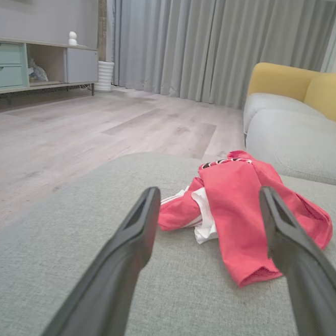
Need to know how much deeper pixel [256, 78] is than the garment @ [240, 211]. Report lengths in inches.
97.1
I want the one farther from the camera, pixel [254, 118] or pixel [96, 213].
pixel [254, 118]
Pixel [297, 152]: how much farther than pixel [282, 247]? Report lengths in inches.
24.6
Say how far pixel [297, 152] is from the garment @ [240, 211]. Report lengths in inches.
22.0
depth of pixel [269, 55]
Report lengths in inches.
129.1
